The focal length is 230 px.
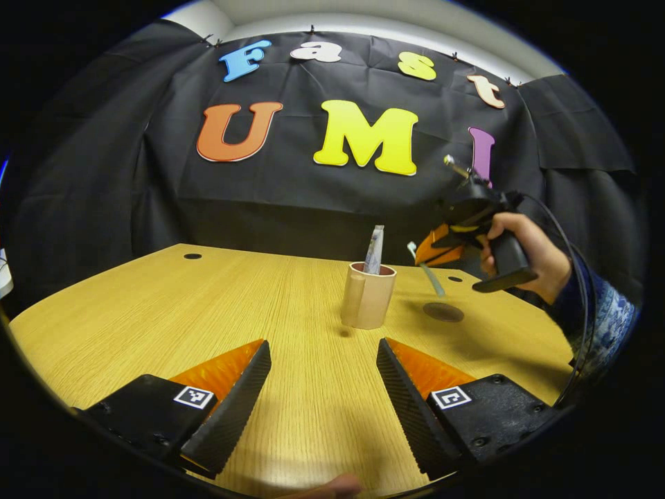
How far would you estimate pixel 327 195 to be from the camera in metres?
0.656

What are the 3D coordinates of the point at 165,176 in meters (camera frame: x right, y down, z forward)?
(-0.591, -0.304, 0.586)

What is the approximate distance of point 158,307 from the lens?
0.804 ft

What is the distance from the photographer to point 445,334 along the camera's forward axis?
11.53 inches

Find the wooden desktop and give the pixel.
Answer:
[164,312]

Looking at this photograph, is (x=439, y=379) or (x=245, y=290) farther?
(x=245, y=290)

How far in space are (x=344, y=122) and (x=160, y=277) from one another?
719mm

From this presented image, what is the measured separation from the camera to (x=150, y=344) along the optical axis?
0.164 m

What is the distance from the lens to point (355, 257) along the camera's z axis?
0.719m

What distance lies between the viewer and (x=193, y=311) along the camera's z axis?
0.263m

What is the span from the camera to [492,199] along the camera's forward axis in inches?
8.18

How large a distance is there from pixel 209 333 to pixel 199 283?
18.1 centimetres

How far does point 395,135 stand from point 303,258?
0.566 meters

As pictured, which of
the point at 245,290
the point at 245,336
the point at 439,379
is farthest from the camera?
the point at 245,290

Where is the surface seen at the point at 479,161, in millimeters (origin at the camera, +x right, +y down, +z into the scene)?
(573, -393, 664)

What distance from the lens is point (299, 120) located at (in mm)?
614

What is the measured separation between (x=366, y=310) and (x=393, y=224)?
18.51 inches
